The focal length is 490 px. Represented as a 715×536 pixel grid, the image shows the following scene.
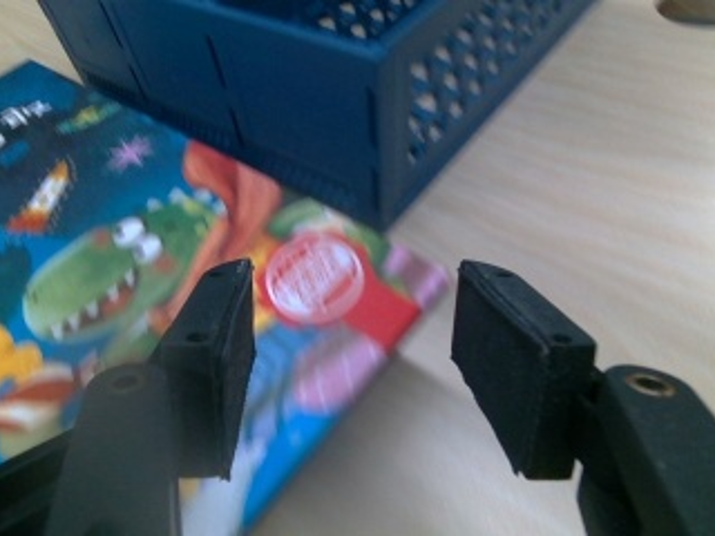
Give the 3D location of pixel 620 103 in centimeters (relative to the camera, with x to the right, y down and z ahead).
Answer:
(13.8, -8.7, 26.9)

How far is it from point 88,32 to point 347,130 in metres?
0.186

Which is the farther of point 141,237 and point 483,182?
point 483,182

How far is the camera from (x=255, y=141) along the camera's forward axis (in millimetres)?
230

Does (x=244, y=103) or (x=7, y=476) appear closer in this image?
(x=7, y=476)

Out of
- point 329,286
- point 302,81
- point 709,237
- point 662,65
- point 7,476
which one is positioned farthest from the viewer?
point 662,65

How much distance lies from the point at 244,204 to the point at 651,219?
17.3 cm

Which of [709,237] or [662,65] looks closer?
[709,237]

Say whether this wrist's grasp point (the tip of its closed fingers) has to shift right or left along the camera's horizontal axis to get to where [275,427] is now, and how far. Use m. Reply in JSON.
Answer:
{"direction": "left", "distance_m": 0.019}

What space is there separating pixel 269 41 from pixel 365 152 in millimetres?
54

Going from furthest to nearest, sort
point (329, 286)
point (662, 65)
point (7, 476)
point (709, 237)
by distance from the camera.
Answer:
point (662, 65), point (709, 237), point (329, 286), point (7, 476)

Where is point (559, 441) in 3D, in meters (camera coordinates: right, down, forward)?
(0.031, 0.026, 0.077)

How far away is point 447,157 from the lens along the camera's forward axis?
0.804 feet

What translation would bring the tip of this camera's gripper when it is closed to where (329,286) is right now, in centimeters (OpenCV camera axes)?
(-0.7, 0.0, 3.8)

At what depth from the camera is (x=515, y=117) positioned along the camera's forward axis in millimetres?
269

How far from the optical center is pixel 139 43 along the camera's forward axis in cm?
23.2

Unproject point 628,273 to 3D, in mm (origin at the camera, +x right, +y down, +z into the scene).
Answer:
(108, 2, 205)

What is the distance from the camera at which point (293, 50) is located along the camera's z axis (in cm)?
17.2

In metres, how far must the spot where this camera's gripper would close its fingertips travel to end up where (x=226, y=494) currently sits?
0.057

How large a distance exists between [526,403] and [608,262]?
6.01 inches

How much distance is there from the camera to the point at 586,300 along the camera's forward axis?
0.650ft

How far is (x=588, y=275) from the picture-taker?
20.5 centimetres

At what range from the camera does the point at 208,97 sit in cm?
22.6

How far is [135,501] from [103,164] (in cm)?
18.6

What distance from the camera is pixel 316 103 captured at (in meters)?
0.184

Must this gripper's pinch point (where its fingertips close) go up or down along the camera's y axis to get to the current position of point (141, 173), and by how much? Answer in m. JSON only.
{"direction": "up", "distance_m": 0.045}

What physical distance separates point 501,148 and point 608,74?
88 mm
